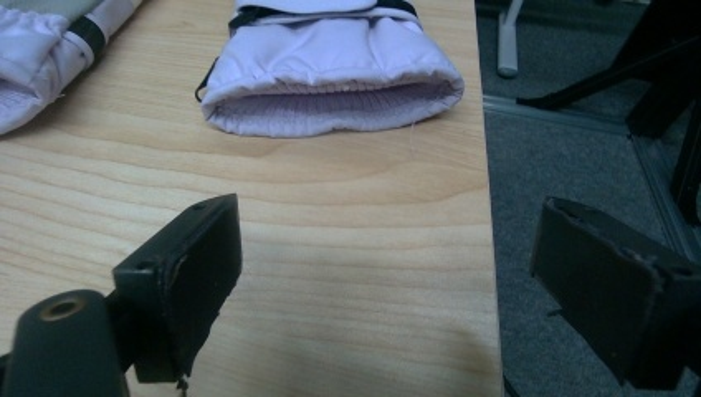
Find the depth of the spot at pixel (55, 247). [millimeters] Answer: 129 mm.
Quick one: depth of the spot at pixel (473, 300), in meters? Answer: 0.121 m.
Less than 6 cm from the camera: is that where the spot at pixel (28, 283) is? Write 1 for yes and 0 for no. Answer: 0
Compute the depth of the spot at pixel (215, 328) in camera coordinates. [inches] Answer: 4.4 in.
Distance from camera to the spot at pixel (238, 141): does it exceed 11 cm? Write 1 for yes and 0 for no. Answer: 1
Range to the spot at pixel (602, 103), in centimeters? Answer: 123.1 cm.
